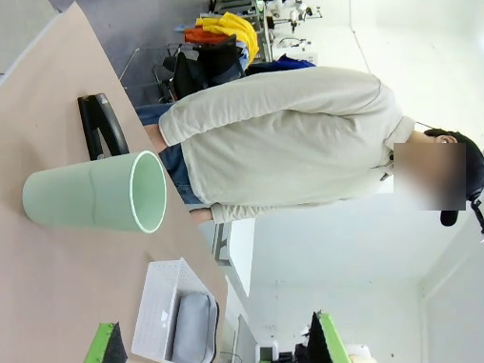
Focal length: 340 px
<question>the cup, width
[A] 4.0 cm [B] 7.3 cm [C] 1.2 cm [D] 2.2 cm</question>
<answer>[B] 7.3 cm</answer>
